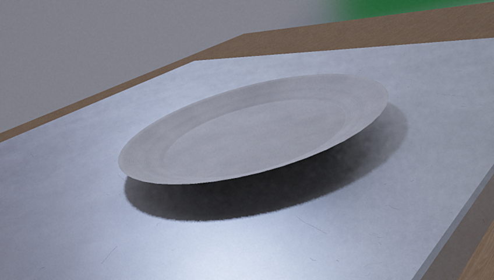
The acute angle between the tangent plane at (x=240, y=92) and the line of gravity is 66°.
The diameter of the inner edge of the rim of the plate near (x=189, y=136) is 218 mm.
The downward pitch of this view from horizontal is 20°.
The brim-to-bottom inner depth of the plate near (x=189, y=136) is 14 mm.
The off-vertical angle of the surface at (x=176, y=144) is 89°.
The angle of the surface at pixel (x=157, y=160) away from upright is 69°.
